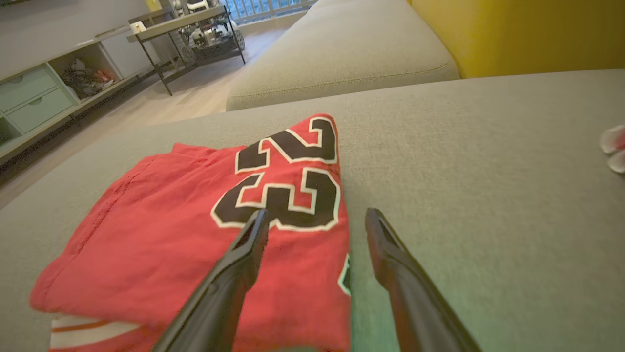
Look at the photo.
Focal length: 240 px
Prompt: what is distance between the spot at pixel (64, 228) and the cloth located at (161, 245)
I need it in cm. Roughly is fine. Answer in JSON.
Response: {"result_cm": 20}

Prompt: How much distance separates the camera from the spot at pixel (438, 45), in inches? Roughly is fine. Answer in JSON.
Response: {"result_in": 21}

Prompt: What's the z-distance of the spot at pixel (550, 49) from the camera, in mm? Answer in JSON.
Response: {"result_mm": 385}

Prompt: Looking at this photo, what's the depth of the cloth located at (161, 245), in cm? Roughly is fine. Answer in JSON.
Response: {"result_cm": 15}

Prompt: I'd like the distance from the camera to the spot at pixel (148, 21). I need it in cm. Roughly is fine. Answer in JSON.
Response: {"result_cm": 234}

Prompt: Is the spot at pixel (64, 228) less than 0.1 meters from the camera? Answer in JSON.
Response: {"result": false}

